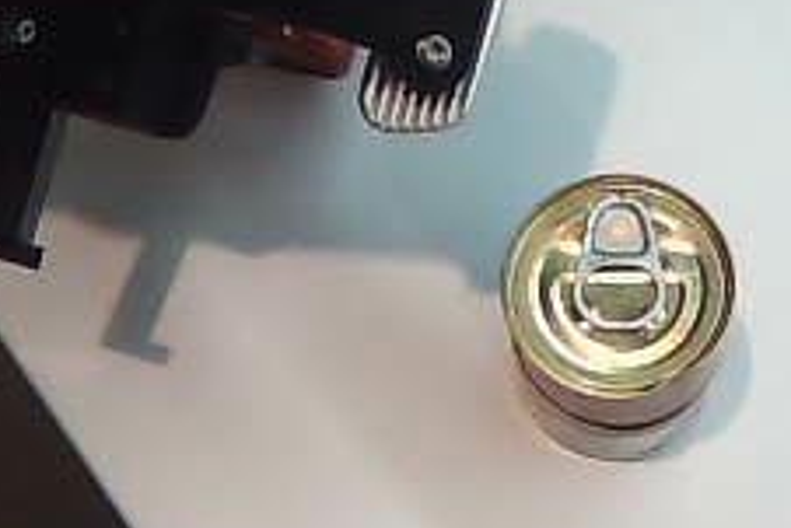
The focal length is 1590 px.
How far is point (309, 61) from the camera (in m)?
0.45
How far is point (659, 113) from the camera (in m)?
0.46
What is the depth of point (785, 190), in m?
0.45
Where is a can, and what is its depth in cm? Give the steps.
Position in the image: (614, 270)
Edges: (505, 316), (729, 316)
Apparent size = 729 - 505 = 224 px
Actual size ≈ 5.1 cm
Depth = focal length · actual size / apparent size = 1590 · 5.1 / 224 = 36.2 cm
